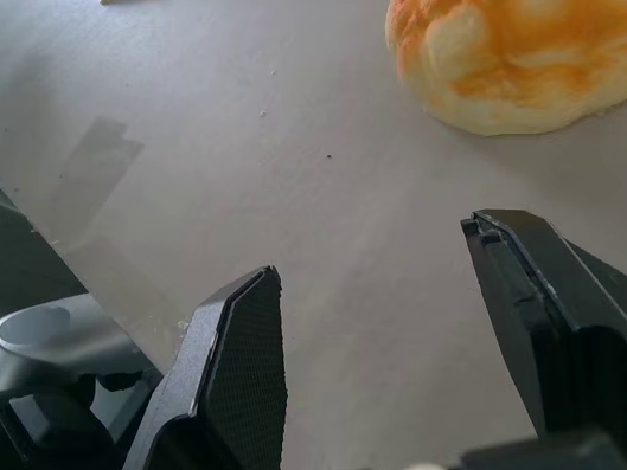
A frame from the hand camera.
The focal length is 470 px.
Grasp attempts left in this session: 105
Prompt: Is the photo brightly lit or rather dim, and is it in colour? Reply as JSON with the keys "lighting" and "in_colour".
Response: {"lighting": "rather dim", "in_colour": true}

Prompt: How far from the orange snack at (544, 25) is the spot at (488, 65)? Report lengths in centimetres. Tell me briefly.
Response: They're about 1.6 cm apart.

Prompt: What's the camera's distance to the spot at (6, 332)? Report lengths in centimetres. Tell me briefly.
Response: Roughly 40.5 cm.

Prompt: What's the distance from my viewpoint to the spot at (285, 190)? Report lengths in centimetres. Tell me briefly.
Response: Maybe 18.4 cm.

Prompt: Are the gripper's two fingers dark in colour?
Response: Yes, both gripper fingers are black or very dark.

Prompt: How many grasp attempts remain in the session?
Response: 105 grasp attempts

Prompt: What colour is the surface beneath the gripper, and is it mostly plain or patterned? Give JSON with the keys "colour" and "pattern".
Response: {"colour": "grey", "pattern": "mostly plain"}

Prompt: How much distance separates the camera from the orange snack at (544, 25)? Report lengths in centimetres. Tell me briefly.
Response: Close to 11.2 cm.

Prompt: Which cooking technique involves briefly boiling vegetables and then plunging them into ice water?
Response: Blanching

